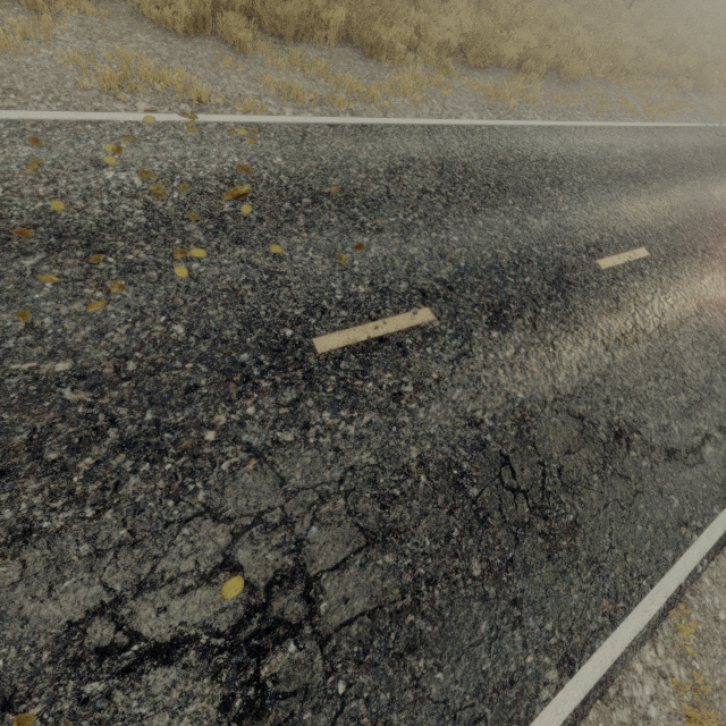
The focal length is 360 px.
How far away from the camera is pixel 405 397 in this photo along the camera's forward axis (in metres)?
3.67

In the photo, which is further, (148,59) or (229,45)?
(229,45)

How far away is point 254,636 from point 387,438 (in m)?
1.79

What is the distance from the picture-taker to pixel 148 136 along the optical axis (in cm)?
429

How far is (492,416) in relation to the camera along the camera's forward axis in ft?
12.8

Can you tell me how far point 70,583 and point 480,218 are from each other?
5952 millimetres

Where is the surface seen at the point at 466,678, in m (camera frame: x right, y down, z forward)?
(0.81, 2.46, 2.82)

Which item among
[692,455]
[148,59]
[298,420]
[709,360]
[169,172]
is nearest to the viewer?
[298,420]

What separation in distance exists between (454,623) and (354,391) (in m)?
2.09

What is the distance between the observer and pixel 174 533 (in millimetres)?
2605

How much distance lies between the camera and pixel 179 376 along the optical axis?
3.09m

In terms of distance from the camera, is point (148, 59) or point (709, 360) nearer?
point (148, 59)

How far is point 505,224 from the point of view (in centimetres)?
554

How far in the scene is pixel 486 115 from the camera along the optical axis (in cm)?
746

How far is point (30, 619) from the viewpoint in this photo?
2203 mm

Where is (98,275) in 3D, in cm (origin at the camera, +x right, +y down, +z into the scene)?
(-239, -79, 328)

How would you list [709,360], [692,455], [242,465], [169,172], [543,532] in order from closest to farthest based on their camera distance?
[242,465] < [543,532] < [169,172] < [692,455] < [709,360]

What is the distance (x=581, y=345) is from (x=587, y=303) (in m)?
0.83

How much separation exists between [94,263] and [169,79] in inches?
133

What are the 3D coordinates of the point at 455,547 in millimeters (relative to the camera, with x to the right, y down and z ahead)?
(816, 1627, 3203)

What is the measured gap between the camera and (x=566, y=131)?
26.2ft

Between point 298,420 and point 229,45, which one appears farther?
point 229,45

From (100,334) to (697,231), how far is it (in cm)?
1036
